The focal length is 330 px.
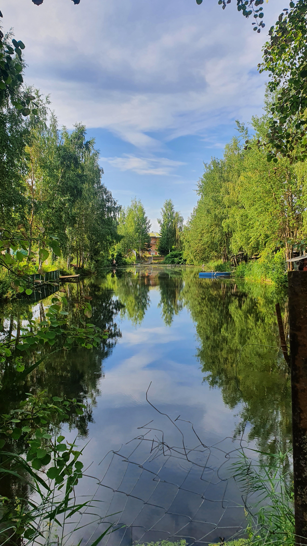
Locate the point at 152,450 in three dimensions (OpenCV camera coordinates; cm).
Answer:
(-1, 226, 420)

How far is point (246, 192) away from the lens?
2286 cm

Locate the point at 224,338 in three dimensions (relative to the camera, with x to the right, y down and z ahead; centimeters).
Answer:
(202, 186, 934)

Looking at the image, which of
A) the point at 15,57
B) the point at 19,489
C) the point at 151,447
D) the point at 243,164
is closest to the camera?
the point at 19,489

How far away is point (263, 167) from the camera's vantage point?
20594 millimetres

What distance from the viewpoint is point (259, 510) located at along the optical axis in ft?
8.61

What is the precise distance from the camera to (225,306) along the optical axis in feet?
47.3

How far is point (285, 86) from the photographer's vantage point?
7617 mm

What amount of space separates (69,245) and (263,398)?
81.1ft

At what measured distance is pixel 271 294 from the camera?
57.0ft

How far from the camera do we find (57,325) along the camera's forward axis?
2154 mm

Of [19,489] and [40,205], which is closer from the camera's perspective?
[19,489]

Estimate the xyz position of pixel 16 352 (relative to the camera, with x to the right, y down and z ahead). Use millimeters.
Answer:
(-1084, 625, 2600)

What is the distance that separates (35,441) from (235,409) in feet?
13.7

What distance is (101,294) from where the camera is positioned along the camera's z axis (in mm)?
18406

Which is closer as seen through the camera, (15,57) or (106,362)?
(106,362)

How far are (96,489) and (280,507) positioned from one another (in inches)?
77.9

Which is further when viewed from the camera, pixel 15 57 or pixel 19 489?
pixel 15 57

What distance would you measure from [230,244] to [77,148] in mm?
17155

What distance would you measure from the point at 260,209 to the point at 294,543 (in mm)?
20873

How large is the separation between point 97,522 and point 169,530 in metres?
0.65

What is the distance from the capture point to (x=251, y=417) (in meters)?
4.88

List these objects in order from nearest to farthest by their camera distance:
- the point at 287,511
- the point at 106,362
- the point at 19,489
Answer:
the point at 287,511
the point at 19,489
the point at 106,362
